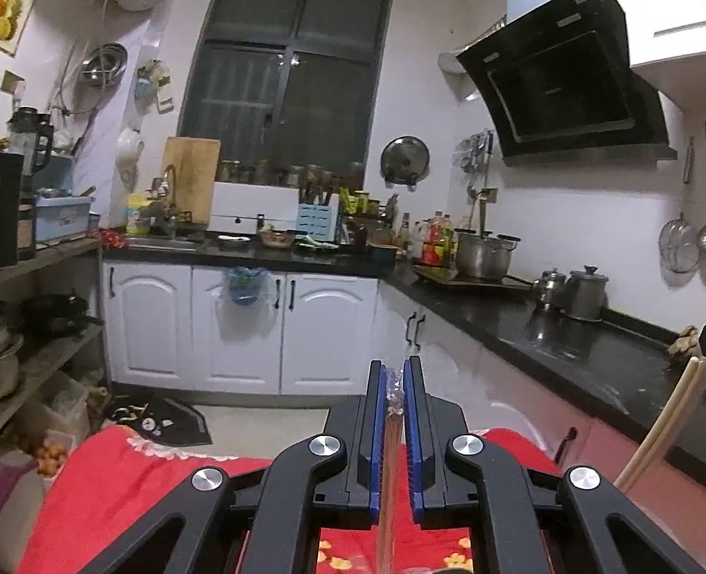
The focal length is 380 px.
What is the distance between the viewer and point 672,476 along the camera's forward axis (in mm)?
335

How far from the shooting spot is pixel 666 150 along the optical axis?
73.6 centimetres

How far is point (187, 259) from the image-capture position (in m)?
1.450

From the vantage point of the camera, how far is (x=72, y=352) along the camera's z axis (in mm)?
1064

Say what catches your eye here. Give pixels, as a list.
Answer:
- dark window (292, 50)
- thin wrapped stick (387, 537)
- red floral cloth (86, 506)

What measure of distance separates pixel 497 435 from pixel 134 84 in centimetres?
210.9

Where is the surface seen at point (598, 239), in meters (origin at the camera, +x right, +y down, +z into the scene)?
(0.856, -0.167, 1.104)

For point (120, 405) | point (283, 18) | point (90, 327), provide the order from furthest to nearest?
1. point (283, 18)
2. point (120, 405)
3. point (90, 327)

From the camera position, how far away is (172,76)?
5.626ft

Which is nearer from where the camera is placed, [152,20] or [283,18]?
[152,20]

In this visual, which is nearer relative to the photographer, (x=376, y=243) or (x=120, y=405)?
(x=120, y=405)

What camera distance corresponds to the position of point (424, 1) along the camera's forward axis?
1.925m

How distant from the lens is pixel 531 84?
3.760ft

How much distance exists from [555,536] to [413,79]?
2.395 metres

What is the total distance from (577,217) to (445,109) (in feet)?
4.129

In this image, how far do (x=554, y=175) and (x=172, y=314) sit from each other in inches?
67.20

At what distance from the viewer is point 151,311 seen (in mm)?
1449

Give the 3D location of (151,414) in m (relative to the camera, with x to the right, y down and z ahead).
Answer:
(-0.892, 0.553, 1.404)
